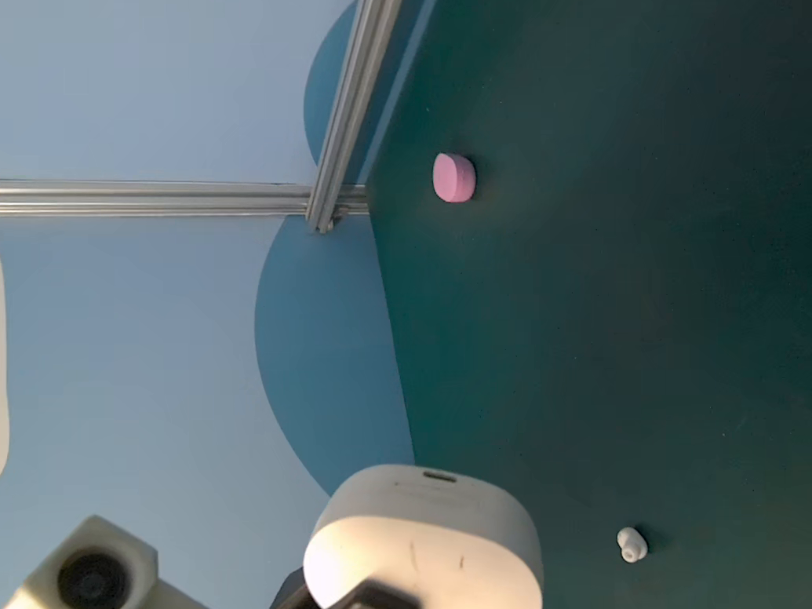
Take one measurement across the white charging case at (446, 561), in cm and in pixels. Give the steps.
Physical size ≈ 5.5 cm
Endpoints: (323, 513), (541, 598)
Size in pixels = √((541 − 323)² + (598 − 513)²) = 234 px
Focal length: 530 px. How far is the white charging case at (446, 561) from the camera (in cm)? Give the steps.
Distance = focal length × physical size ÷ size in pixels = 530 × 5.5 ÷ 234 = 12.5 cm
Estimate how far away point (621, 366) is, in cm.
36.9
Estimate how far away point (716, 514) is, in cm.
31.1
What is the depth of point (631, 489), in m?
0.374
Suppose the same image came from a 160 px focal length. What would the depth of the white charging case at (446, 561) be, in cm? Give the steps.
Distance = focal length × physical size ÷ size in pixels = 160 × 5.5 ÷ 234 = 3.8 cm
